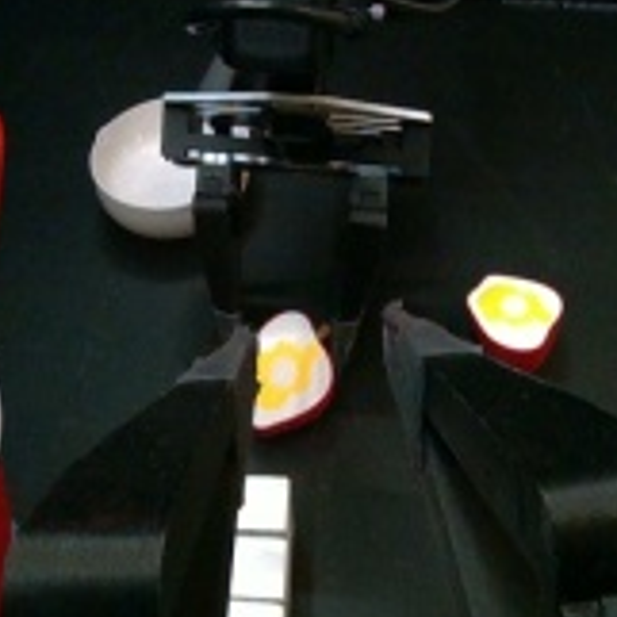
Depth reading at point (308, 465), in centimeters?
around 36.7 centimetres
Can you tell how far point (335, 465) is from the camera, in centimeters?
around 36.7 centimetres
Determine whether point (70, 251) or point (434, 603) is closer to the camera.
point (434, 603)
How far away from the viewer does point (580, 205) sit, in centimeters?
around 50.3 centimetres
From where this photo was taken, how far away is point (588, 166), in centimeters?
around 53.4 centimetres
